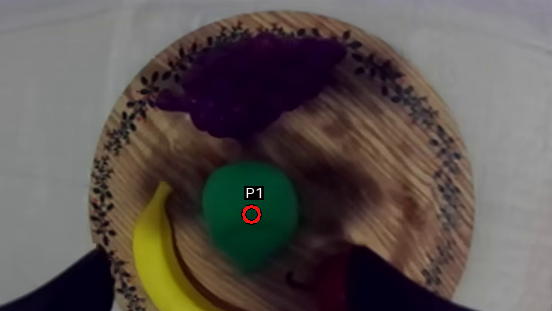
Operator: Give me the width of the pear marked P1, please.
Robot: 6.4 cm
